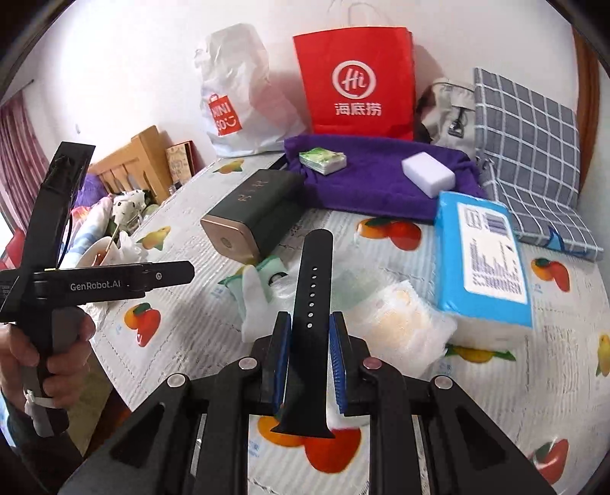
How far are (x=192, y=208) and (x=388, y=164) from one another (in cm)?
38.1

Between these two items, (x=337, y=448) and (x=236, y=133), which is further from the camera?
(x=236, y=133)

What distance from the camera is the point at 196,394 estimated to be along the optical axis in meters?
0.063

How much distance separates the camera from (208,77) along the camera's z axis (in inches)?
13.89

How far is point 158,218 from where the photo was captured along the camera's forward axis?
415 mm

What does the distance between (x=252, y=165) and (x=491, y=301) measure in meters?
0.494

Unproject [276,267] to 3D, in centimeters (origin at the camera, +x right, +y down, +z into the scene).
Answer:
(-3.6, 0.9, 25.5)

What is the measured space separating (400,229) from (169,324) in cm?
30.8

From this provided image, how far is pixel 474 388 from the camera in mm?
141

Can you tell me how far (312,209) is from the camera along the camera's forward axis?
335 mm

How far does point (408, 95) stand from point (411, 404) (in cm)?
48.0

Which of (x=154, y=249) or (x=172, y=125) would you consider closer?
(x=154, y=249)

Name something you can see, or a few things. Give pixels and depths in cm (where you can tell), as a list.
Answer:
- fruit-print tablecloth [495, 399]
- white-and-green glove [253, 300]: 22.7 cm
- white sponge [428, 173]: 29.8 cm
- black watch strap [311, 312]: 12.3 cm
- dark green tin [255, 213]: 24.6 cm
- purple towel [374, 182]: 35.4 cm

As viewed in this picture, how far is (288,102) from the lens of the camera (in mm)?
449

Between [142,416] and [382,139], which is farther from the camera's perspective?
[382,139]

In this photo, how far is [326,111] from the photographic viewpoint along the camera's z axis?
435 mm

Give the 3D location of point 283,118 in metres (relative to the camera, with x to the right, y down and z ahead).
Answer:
(-0.059, -0.313, 0.454)

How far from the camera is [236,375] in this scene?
0.228ft
